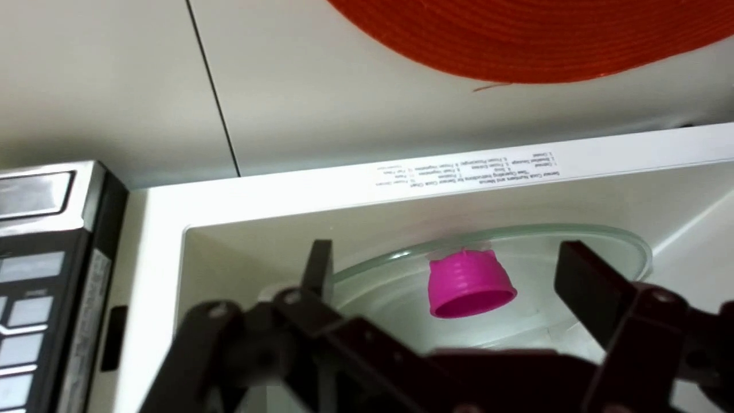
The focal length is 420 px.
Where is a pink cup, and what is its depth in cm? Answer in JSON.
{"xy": [470, 285], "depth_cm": 26.7}
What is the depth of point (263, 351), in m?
0.112
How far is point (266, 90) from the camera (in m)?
0.248
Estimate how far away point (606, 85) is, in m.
0.285
